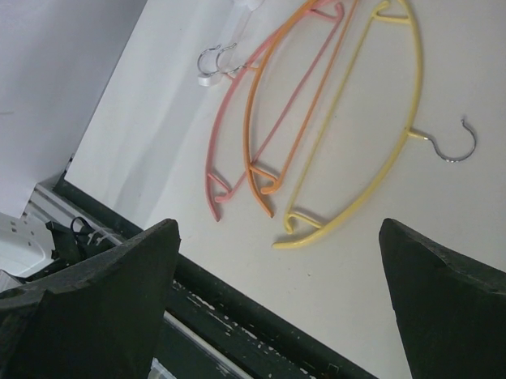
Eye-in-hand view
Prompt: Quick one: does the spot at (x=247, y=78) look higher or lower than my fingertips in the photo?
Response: Higher

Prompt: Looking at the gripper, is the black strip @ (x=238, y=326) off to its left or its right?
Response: Left

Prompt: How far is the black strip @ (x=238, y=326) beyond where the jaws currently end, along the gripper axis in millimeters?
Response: Roughly 72 millimeters

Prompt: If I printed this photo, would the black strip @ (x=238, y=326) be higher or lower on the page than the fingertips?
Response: Lower

